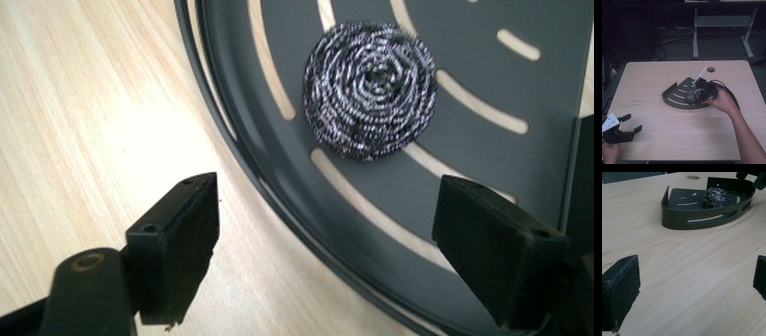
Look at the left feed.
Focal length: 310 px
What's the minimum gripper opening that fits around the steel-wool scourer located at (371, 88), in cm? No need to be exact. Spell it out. Six centimetres.
